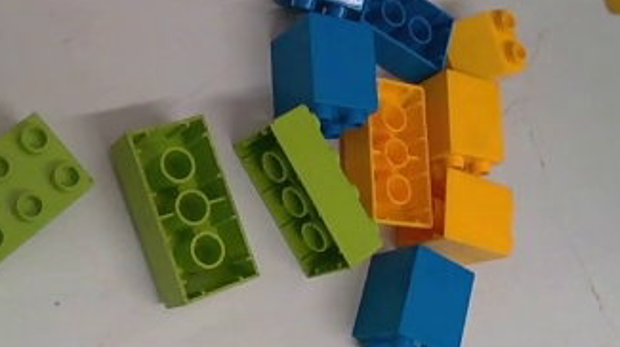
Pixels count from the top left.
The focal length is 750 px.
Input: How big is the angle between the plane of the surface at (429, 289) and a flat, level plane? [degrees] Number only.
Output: 1
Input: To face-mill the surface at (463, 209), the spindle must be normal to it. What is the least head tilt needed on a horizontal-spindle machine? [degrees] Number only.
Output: 89
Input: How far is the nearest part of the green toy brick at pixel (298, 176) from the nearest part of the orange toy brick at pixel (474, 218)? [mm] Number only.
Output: 31
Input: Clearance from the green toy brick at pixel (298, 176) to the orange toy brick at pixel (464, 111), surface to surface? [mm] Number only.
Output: 49
